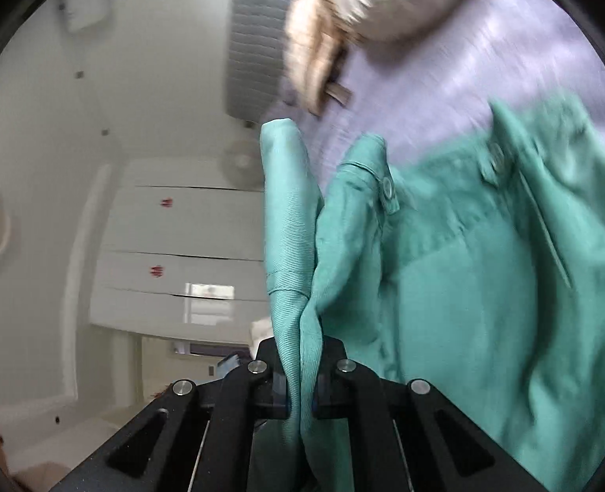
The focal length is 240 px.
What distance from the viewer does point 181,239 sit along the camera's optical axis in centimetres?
194.4

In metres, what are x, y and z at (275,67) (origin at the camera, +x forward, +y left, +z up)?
(1.207, 0.165, 1.132)

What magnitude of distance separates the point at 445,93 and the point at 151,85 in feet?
6.279

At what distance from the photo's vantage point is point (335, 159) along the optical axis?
1.636 feet

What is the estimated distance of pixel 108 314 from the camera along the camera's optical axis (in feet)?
4.986

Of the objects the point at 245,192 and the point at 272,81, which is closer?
the point at 272,81

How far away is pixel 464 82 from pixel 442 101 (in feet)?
0.121

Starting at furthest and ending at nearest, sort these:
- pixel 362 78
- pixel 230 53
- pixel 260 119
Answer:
pixel 260 119 → pixel 230 53 → pixel 362 78

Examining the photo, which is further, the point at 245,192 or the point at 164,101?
the point at 245,192

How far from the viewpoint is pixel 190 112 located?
158.1 centimetres

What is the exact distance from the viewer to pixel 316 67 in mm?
512

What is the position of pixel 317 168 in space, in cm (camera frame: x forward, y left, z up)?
(63.8, -4.1, 21.2)

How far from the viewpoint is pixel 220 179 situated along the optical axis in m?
2.204

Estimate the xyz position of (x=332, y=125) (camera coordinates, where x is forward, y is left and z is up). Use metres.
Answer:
(0.533, -0.073, 0.293)

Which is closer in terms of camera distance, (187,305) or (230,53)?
(230,53)

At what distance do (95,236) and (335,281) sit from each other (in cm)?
254.1

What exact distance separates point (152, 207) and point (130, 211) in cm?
24.1

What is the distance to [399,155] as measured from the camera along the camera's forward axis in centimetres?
26.5

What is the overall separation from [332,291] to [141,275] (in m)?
2.164

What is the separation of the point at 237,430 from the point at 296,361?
0.120 feet

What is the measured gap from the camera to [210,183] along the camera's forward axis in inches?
85.42

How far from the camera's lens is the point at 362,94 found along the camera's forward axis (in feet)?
1.200

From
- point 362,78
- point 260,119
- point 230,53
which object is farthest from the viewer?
point 260,119
